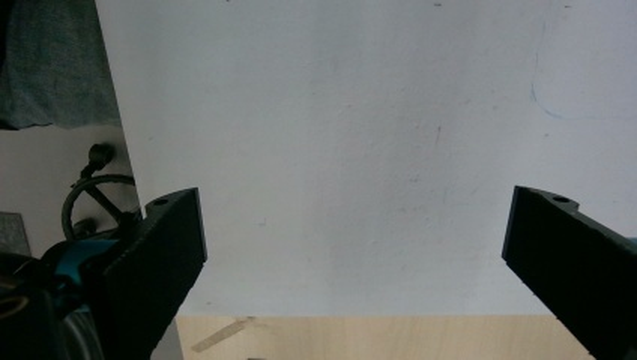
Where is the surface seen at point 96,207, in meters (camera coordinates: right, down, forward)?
(-0.642, 0.079, 0.943)

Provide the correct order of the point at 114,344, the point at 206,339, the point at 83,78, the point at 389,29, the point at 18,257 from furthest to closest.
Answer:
the point at 18,257
the point at 206,339
the point at 83,78
the point at 389,29
the point at 114,344

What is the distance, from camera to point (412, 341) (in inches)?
13.91

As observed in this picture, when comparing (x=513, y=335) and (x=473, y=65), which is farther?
(x=513, y=335)

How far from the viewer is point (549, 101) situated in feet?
0.783

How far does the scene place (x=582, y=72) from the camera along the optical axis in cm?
23.2

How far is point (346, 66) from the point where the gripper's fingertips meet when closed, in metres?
0.145

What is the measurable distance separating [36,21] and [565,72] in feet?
1.379

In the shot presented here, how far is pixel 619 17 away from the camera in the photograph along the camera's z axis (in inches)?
8.61

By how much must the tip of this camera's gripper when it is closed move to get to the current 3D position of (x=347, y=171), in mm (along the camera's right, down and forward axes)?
(15, -15, 144)

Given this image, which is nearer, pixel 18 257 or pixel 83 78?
pixel 83 78

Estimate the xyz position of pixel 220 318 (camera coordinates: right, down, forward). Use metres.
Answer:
(-0.100, 0.143, 0.336)

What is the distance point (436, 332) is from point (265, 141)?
0.275m

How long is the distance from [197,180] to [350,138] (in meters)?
0.125

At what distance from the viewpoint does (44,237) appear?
100.4 centimetres

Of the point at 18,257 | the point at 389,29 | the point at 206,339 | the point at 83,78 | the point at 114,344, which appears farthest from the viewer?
the point at 18,257

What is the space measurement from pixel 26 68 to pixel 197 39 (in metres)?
0.187

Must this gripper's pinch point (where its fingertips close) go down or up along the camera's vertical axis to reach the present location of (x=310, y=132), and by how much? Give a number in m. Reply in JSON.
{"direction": "up", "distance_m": 0.044}

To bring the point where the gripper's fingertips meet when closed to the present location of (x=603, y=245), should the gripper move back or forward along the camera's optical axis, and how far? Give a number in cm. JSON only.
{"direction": "back", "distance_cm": 4.5}

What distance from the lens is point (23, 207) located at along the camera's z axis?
962mm

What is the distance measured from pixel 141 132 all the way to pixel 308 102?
0.127 meters

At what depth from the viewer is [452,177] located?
259 millimetres

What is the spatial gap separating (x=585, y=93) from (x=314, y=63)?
20.0cm

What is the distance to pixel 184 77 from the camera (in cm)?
22.8

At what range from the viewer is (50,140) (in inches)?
34.62

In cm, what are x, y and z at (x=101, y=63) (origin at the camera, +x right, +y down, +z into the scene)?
(-19.6, -10.6, 29.3)
